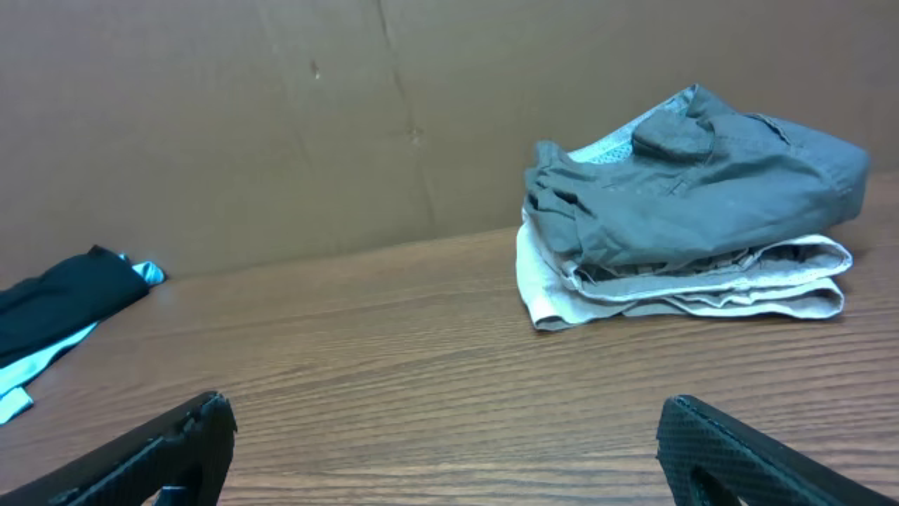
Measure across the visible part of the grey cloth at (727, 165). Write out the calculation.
Physical span ~ 27.9 cm
Endpoints: (534, 217), (836, 137)
Span in the image = sqrt((836 - 534)**2 + (217 - 137)**2) = 312 px
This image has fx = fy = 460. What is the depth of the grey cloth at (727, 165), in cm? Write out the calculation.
Depth = focal length * physical span / span in the image = 460 * 27.9 / 312 = 41.1 cm
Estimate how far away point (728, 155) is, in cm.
44.1
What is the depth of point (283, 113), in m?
0.600
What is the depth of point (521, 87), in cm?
57.7
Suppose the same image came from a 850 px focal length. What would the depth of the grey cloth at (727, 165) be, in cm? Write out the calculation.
Depth = focal length * physical span / span in the image = 850 * 27.9 / 312 = 76.0 cm
